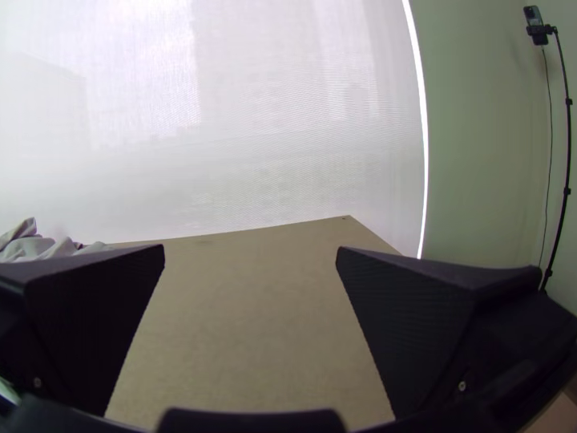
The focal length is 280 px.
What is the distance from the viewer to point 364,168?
63.6 cm

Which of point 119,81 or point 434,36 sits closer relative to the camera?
point 119,81

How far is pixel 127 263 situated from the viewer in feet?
0.25

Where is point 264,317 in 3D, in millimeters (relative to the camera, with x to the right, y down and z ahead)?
(-25, 118, 303)

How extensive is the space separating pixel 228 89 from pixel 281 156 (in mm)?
182

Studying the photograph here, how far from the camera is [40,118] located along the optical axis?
41.7 centimetres

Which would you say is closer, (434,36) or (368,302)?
(368,302)

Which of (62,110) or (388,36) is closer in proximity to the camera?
(62,110)

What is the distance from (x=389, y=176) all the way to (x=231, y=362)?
575mm

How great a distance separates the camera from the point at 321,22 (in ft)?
1.68

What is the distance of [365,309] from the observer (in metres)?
0.09

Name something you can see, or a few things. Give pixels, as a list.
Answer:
- t-shirt [15, 249]

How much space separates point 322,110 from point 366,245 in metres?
0.31

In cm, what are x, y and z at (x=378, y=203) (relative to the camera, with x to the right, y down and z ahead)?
(22.9, -2.9, 67.3)

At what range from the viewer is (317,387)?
0.20m

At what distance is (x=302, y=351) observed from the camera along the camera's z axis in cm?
24.9

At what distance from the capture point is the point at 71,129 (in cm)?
45.0

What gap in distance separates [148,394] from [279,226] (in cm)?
42.3
